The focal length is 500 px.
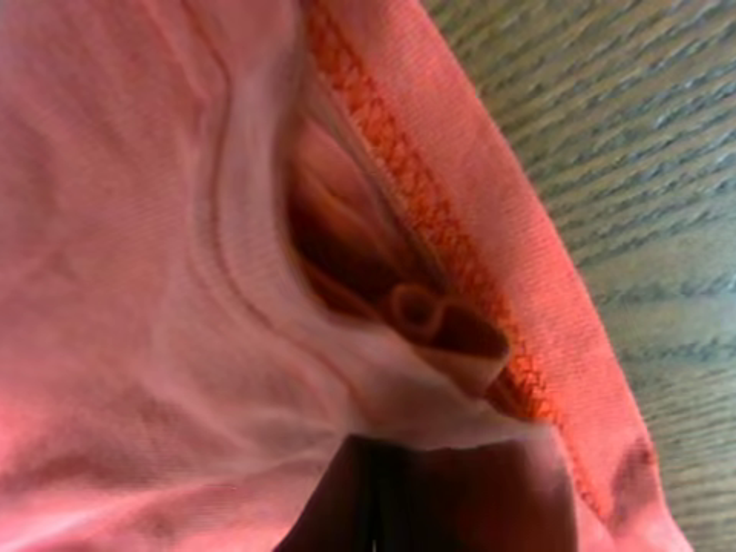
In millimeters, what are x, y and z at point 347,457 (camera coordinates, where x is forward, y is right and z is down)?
(79, -3, 29)

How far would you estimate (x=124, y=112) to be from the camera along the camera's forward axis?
0.287ft

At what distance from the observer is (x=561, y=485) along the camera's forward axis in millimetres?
89

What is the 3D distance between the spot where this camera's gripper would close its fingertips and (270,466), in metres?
0.03

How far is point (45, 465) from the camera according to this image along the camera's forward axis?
128 mm

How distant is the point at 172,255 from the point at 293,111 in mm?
38

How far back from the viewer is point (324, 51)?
74 millimetres

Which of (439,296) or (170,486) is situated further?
(170,486)

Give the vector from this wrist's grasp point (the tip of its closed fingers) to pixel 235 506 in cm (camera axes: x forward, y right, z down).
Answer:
(2.3, -3.2, 2.0)

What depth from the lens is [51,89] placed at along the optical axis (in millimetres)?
89

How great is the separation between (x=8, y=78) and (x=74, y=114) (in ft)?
0.05

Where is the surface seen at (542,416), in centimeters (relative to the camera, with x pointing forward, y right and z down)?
(8.5, 3.0, 2.4)

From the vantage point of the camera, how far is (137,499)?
12.5cm

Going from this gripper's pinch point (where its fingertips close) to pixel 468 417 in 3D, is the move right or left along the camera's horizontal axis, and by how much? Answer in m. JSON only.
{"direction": "right", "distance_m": 0.017}

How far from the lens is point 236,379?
0.10 m

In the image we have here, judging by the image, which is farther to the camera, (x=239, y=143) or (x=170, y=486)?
(x=170, y=486)

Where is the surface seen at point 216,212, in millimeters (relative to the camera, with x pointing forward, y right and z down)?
(88, -27, -11)

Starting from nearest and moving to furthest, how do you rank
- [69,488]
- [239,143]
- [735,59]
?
[735,59] < [239,143] < [69,488]

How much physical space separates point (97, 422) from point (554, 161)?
11.5cm

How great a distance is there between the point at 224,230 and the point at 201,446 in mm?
53

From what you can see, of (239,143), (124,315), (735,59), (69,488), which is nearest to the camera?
(735,59)

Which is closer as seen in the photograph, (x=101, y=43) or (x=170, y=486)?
(x=101, y=43)

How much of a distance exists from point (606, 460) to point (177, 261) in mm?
85

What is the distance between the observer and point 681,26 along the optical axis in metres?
0.06

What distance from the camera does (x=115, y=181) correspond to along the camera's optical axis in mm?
93

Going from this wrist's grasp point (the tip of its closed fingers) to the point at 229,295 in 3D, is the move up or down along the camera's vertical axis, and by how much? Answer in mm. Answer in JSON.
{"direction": "up", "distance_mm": 31}

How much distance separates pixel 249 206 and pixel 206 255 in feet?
0.05
